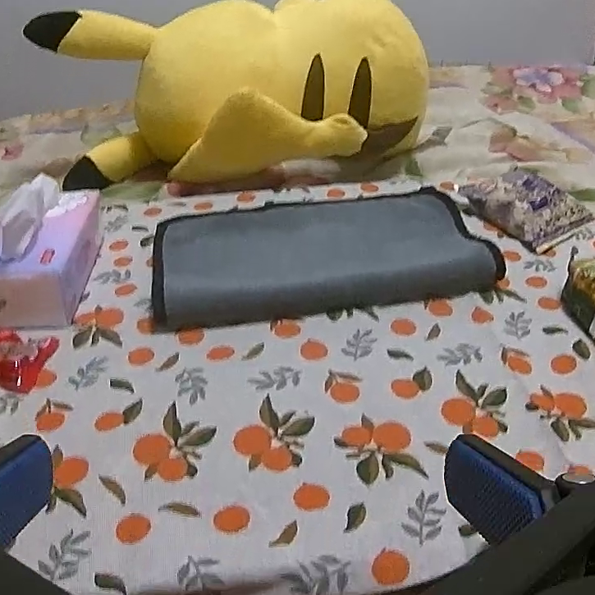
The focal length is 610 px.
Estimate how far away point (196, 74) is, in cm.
69.6
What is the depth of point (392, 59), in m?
0.713
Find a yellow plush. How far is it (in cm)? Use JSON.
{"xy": [244, 88], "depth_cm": 70.4}
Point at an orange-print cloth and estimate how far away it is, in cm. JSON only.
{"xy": [254, 466], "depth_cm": 36.8}
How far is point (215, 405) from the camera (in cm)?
41.6
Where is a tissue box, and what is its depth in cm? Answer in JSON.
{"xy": [39, 288], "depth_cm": 47.7}
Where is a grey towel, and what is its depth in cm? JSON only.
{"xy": [299, 258], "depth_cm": 54.5}
